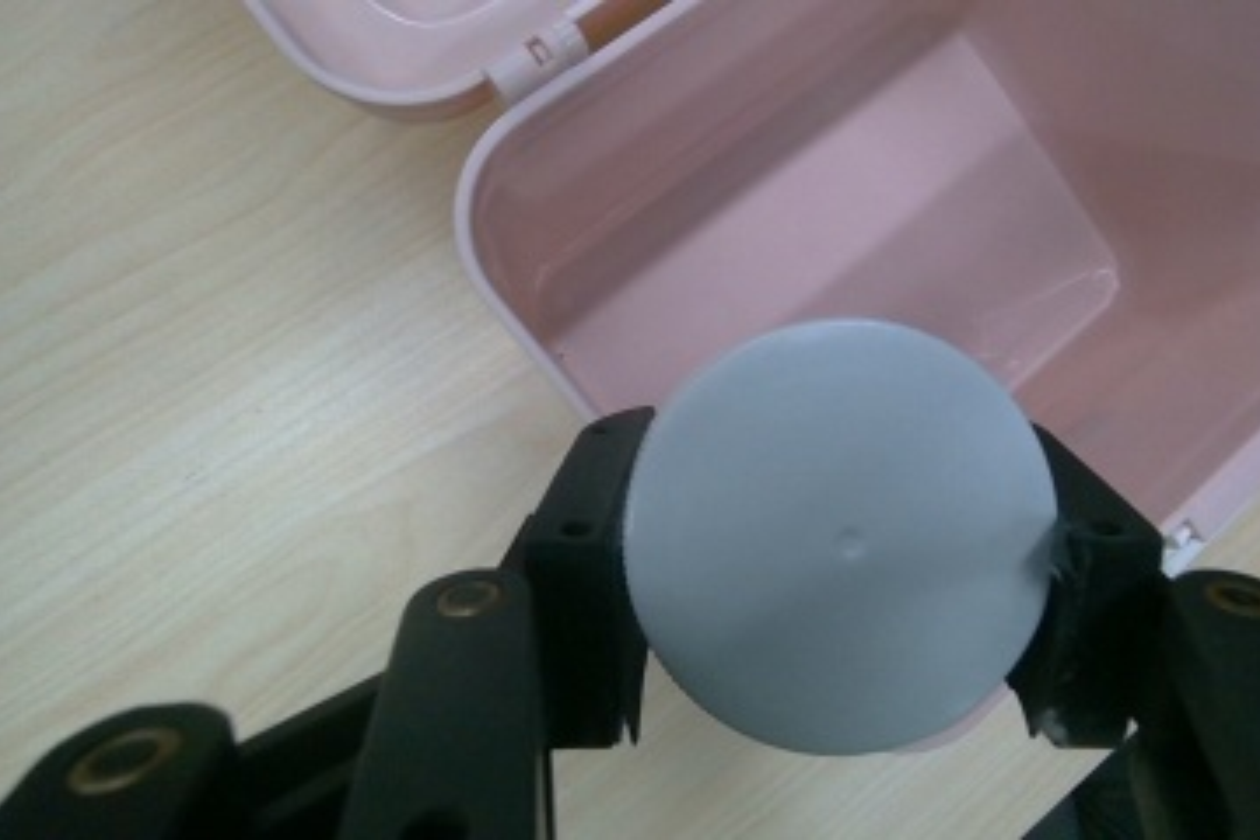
Query: Say the depth of the pink box.
Result: 28.2 centimeters
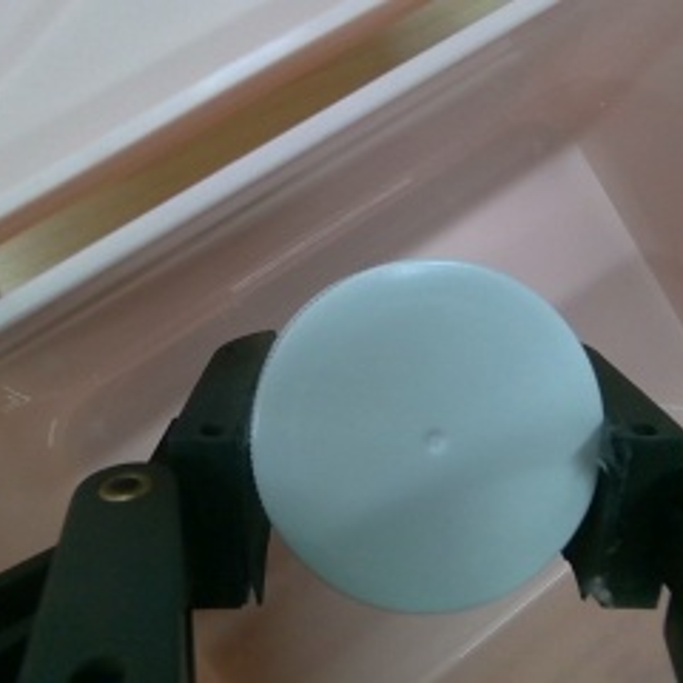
Query: Say the depth of the pale round disc.
Result: 7.6 centimeters
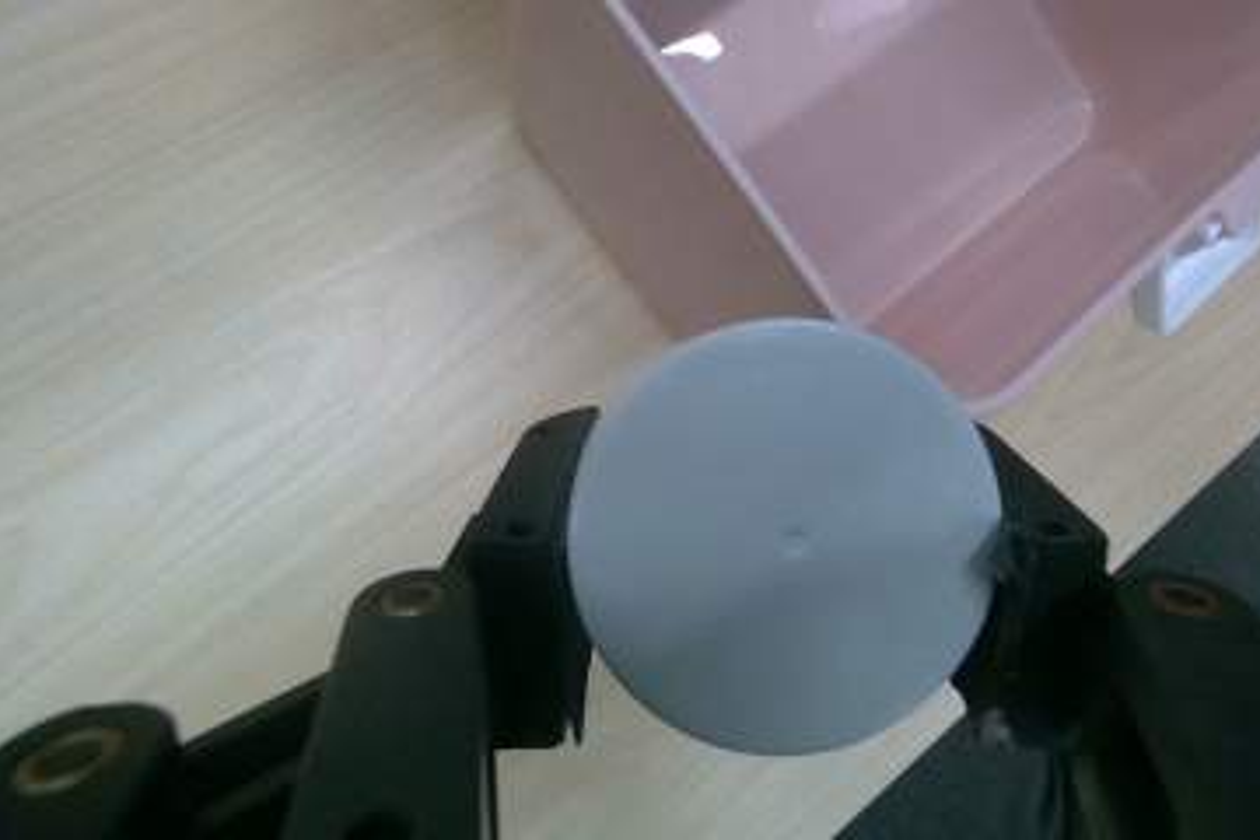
Query: Say the depth of the pale round disc.
Result: 7.6 centimeters
